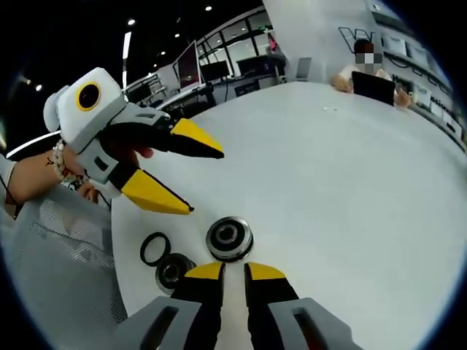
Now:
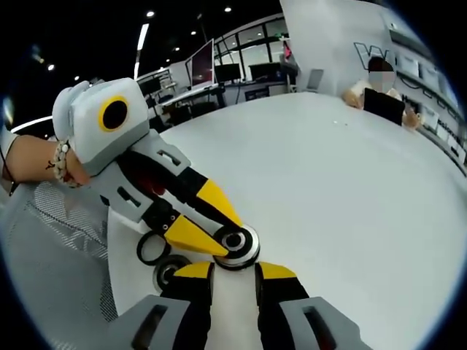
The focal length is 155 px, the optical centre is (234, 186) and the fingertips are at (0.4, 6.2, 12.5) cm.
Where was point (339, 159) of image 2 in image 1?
[330, 145]
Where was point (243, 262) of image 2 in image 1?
[235, 254]
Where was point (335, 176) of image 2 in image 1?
[326, 163]
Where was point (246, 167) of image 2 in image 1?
[237, 162]
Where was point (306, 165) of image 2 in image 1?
[296, 155]
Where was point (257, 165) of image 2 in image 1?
[248, 159]
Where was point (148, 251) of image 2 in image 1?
[150, 253]
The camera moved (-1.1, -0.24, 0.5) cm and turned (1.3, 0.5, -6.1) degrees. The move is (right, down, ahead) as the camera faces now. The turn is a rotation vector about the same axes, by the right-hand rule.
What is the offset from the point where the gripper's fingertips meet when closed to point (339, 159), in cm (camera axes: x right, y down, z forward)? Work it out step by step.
In image 1: (330, 145)
Lens distortion: too large to triangulate
Estimated depth: about 21.7 cm
Right of the camera: about 17.9 cm
Down from the camera: about -4.7 cm
Offset = (right, down, depth) - fingertips = (17.9, -4.7, 21.7) - (0.4, 6.2, 12.5) = (17.5, -10.9, 9.2) cm
Between the fingers? no
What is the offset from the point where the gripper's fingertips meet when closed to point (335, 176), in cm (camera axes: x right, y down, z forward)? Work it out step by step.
In image 1: (326, 163)
Lens distortion: too large to triangulate
Estimated depth: about 18.9 cm
Right of the camera: about 14.5 cm
Down from the camera: about -1.5 cm
Offset = (right, down, depth) - fingertips = (14.5, -1.5, 18.9) - (0.4, 6.2, 12.5) = (14.1, -7.7, 6.4) cm
Between the fingers? no
